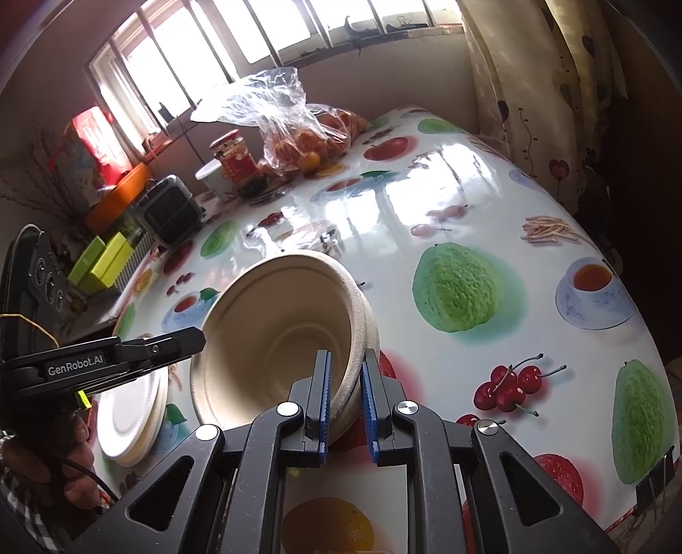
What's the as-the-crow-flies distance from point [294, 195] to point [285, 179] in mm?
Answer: 89
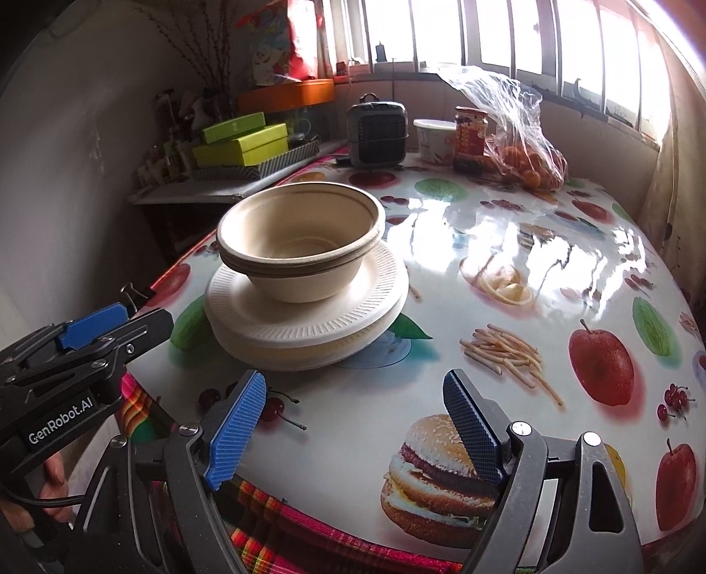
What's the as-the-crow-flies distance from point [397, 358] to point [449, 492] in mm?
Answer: 100
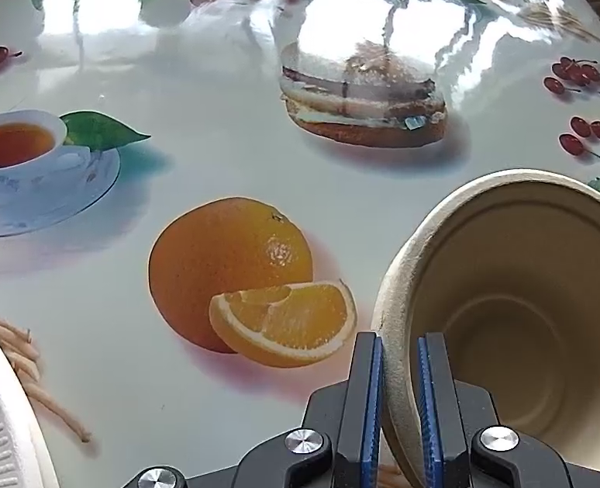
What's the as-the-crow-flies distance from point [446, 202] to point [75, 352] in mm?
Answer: 139
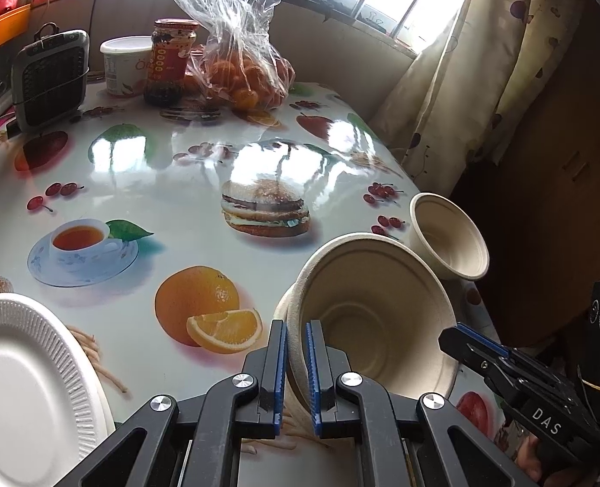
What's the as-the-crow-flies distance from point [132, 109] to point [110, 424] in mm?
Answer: 387
